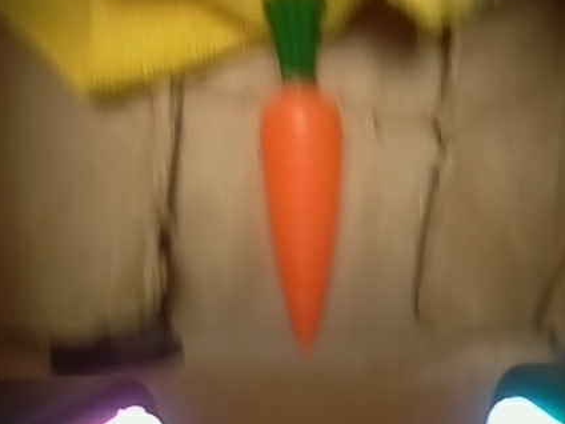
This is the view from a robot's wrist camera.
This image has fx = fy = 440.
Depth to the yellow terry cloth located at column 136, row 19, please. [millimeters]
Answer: Roughly 158mm
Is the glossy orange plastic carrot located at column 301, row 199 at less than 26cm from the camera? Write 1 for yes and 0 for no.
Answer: 1
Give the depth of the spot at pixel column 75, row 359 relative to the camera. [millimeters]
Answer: Roughly 169mm
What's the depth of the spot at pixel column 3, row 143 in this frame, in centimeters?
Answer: Roughly 17cm
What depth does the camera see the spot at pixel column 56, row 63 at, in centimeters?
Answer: Roughly 16cm
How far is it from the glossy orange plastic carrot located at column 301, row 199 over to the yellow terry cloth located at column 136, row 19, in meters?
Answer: Roughly 0.08m
